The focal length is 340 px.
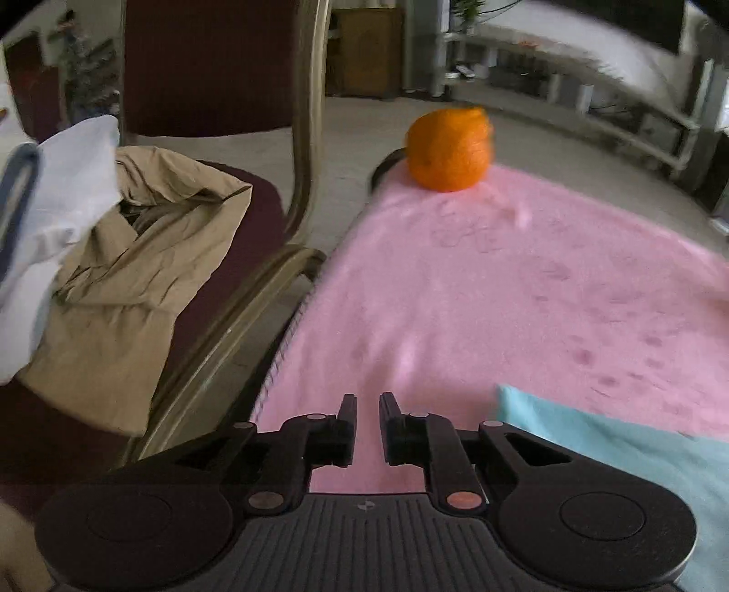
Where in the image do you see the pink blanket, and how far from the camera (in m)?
(525, 292), 0.267 m

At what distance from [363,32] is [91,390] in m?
2.114

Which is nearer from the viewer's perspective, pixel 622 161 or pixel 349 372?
pixel 349 372

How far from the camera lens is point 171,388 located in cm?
18.9

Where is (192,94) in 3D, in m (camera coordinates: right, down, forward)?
(-0.196, -0.251, 0.277)

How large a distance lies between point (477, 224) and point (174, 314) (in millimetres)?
284

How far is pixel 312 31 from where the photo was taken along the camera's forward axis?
21.8 cm

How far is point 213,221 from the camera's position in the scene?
220mm

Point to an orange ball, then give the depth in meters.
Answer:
(449,150), 0.301 meters

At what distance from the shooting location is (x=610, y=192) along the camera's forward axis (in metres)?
1.190

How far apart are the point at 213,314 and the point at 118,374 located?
0.280 ft

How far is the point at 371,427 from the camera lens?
0.197m

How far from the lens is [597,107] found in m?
1.421

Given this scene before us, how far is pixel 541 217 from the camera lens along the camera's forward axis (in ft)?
1.107

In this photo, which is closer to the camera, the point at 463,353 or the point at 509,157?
the point at 463,353

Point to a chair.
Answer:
[255, 254]

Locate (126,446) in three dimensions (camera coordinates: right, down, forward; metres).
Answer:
(-0.149, 0.077, 0.160)

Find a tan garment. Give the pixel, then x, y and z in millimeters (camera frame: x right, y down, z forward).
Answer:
(132, 273), at (-159, -32, 187)

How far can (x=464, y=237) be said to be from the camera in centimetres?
30.8

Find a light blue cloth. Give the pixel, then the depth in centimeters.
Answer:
(637, 459), 16.6 centimeters

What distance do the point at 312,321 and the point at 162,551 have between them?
210 millimetres

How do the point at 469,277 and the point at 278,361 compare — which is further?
the point at 469,277
